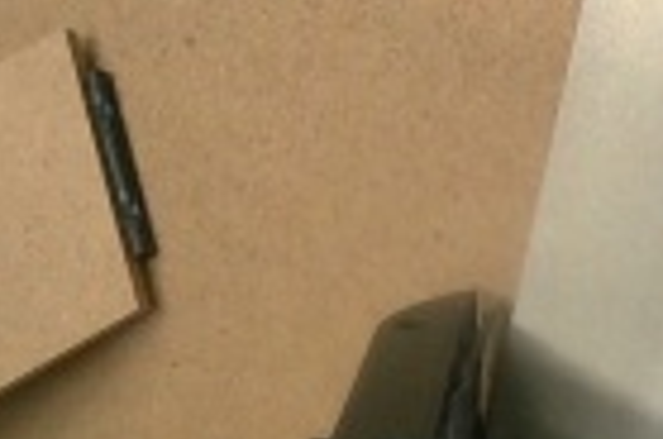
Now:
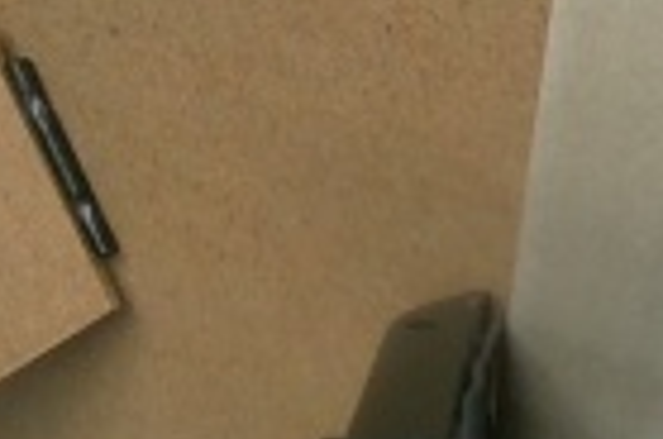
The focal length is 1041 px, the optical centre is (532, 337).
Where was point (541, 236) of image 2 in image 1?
moved
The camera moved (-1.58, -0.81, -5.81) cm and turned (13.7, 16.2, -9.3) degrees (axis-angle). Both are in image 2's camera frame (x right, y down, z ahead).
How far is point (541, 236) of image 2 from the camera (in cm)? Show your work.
Same point in image 1: it moved, so can't triangulate
Depth by eye ≈ 9.3 cm
